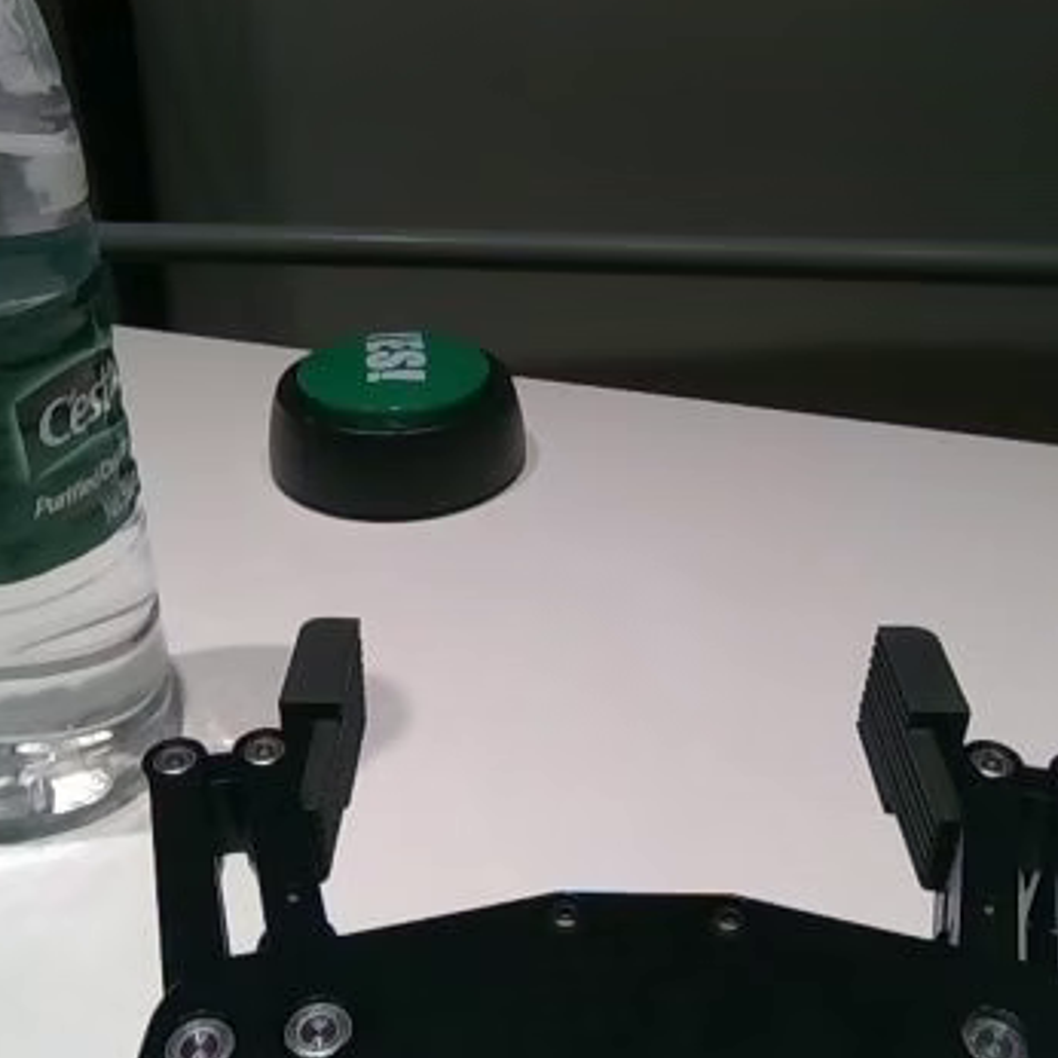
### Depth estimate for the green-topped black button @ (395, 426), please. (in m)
I'd estimate 0.37 m.

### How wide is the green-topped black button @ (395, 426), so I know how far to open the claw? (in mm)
My estimate is 80 mm.

